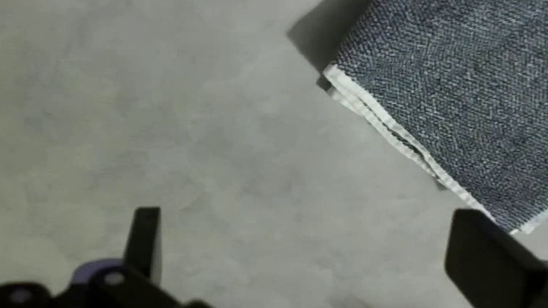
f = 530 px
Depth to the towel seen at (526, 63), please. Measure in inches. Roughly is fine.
I'd say 17 in.
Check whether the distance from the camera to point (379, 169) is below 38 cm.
No
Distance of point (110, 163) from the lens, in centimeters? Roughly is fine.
Estimated at 48 cm.
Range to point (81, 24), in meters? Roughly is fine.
0.42 m, roughly.
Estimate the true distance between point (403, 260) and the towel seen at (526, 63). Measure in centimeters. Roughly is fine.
roughly 23 cm
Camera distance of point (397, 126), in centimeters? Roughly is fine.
Approximately 45 cm.
